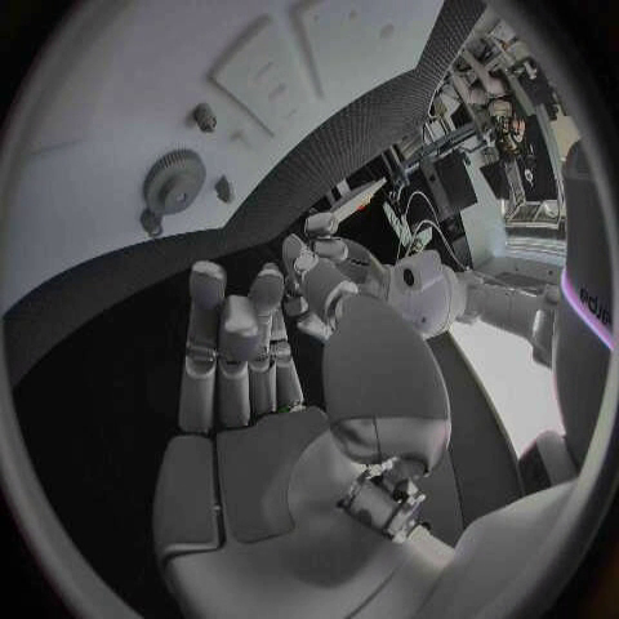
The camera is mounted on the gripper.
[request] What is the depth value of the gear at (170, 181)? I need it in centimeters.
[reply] I'd say 10.4 centimeters.
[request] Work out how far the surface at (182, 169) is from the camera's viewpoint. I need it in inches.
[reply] I'd estimate 4.1 inches.
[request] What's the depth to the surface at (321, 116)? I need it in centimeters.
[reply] I'd estimate 17.4 centimeters.
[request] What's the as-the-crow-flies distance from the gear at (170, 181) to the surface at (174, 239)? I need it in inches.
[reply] Somewhere around 5.1 inches.
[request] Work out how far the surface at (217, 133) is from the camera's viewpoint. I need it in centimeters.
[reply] The depth is 11.2 centimeters.
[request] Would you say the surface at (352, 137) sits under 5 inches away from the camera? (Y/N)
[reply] N.
